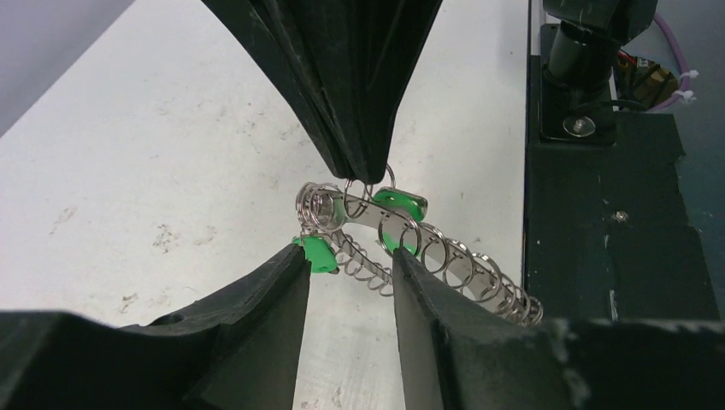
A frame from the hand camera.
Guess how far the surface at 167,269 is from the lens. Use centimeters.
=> 36.3 centimeters
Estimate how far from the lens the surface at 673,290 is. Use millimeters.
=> 284 millimeters
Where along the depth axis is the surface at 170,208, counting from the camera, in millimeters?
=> 405 millimeters
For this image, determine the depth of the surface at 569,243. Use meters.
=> 0.317 meters
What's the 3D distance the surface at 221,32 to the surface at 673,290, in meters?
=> 0.661 meters
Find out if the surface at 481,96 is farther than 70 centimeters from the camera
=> No
